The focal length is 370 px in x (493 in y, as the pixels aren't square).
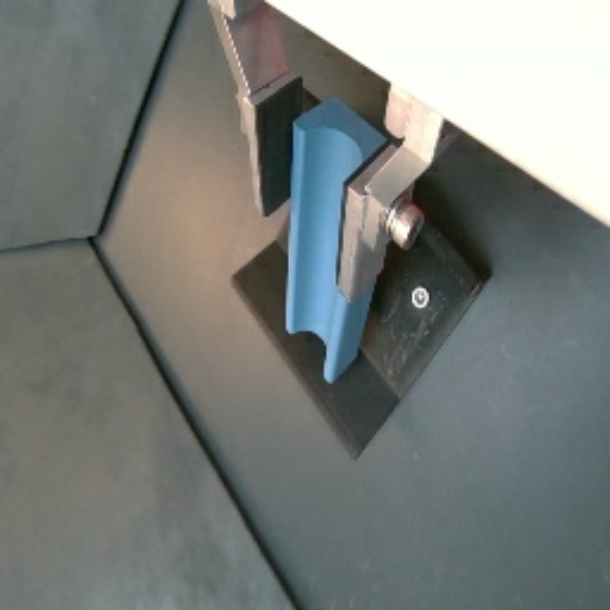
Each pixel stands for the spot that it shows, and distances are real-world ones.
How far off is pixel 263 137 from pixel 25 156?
1.060 feet

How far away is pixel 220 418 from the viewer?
1.035 feet

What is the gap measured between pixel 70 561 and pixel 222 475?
0.121 meters

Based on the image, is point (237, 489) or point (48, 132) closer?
point (237, 489)

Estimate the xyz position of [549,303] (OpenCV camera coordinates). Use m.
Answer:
(0.132, 0.000, 0.194)

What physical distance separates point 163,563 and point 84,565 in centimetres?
5.9

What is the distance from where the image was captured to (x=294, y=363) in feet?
0.761

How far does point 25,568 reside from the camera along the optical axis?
0.916 ft

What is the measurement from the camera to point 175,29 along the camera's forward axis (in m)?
0.312

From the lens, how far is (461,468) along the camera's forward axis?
22.1cm

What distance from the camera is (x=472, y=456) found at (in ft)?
0.711

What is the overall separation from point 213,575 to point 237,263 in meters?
0.181

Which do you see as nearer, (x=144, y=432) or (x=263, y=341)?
(x=263, y=341)

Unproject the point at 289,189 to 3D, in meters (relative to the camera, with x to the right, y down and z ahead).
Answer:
(-0.004, -0.037, 0.157)

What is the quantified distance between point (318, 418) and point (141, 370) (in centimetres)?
17.3

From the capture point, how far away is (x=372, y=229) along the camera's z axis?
0.108 meters

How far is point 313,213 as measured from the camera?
160 mm

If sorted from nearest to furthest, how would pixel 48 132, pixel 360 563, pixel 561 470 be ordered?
pixel 561 470 < pixel 360 563 < pixel 48 132

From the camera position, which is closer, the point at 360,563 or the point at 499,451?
the point at 499,451

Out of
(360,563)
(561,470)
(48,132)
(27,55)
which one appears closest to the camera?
(561,470)

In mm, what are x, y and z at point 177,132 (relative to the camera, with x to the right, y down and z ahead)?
(-104, -112, 319)

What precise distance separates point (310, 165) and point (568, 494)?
0.187 metres

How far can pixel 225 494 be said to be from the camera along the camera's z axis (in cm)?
30.3
